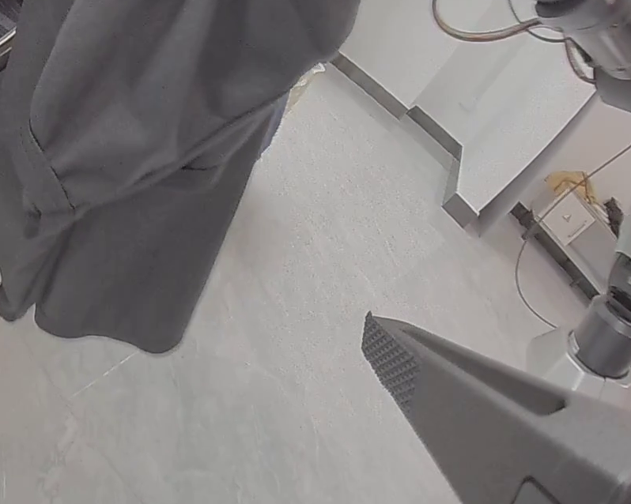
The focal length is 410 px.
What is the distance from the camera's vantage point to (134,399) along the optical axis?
1.855 ft

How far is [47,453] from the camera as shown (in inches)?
17.36

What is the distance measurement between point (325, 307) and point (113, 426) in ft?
1.807

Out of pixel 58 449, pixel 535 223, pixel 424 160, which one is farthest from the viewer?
pixel 535 223

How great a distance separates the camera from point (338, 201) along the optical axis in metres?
1.334

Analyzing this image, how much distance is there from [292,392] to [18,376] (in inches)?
18.29

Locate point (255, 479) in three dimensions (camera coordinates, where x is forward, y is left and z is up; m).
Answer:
(0.632, 0.068, -0.354)

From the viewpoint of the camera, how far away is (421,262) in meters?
1.450

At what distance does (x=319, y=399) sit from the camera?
813 mm

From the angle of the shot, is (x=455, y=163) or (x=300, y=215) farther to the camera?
(x=455, y=163)

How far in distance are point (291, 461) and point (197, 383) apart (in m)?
0.206

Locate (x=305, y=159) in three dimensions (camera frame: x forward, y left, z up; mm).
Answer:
(1367, 26, 301)

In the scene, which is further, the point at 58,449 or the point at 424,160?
the point at 424,160

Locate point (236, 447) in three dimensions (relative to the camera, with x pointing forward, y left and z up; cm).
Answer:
(64.0, 10.4, -30.8)

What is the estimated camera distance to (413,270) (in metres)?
1.373

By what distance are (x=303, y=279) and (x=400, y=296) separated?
36.2cm

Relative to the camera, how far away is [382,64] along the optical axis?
2.314 metres

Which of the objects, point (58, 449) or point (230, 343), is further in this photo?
point (230, 343)

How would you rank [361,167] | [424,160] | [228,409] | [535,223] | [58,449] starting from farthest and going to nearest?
[535,223] → [424,160] → [361,167] → [228,409] → [58,449]

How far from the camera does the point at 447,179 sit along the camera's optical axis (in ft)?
7.477

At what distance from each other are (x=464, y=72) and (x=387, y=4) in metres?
0.636

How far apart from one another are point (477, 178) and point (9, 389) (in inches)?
77.99

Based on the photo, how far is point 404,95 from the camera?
2.370 m
